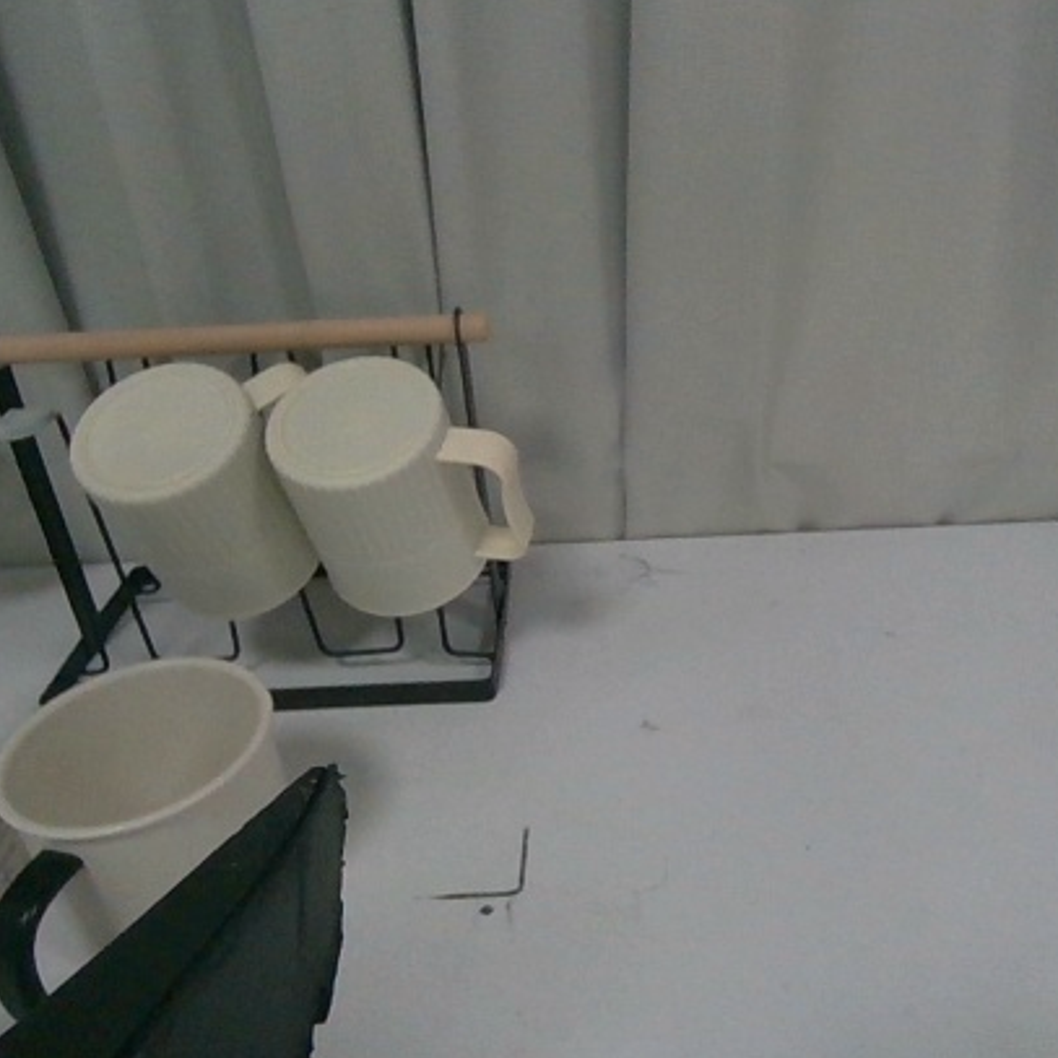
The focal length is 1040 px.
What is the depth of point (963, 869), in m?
0.423
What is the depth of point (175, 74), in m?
0.465
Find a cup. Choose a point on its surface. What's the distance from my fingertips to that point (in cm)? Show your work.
Where the fingertips would meet: at (722, 772), depth ≈ 10.0 cm
Cup: at (133, 775), depth ≈ 41.0 cm
Ahead = object depth - fingertip depth = 41.0 - 10.0 = 31.0 cm
Right of the fingertips ≈ -21.0 cm
Down from the fingertips ≈ 7.1 cm
Straight-line distance = sqrt(ahead^2 + right^2 + down^2) = sqrt(31.0^2 + (-21.0)^2 + 7.1^2) = 38.1 cm
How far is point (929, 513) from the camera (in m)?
0.649
